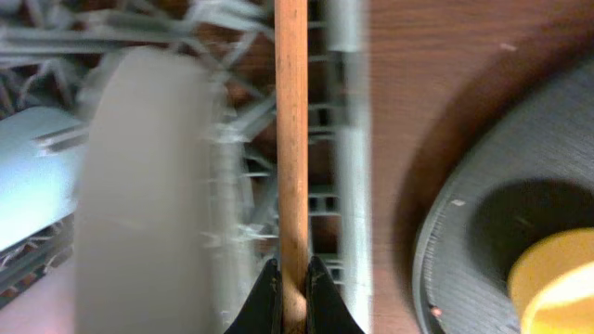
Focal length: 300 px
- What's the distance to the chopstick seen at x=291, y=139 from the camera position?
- Looks like 8.1 centimeters.
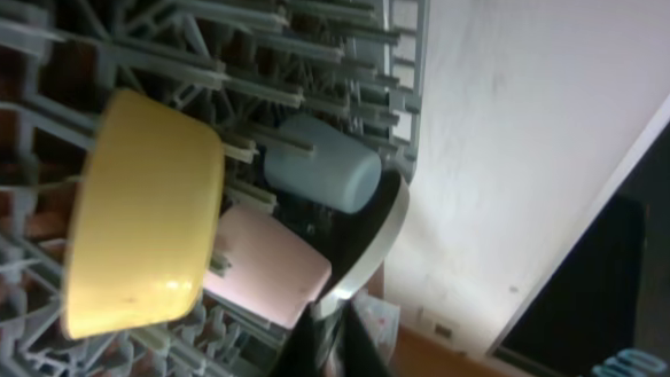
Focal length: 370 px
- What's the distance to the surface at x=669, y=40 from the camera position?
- Looks like 40.8 centimeters.
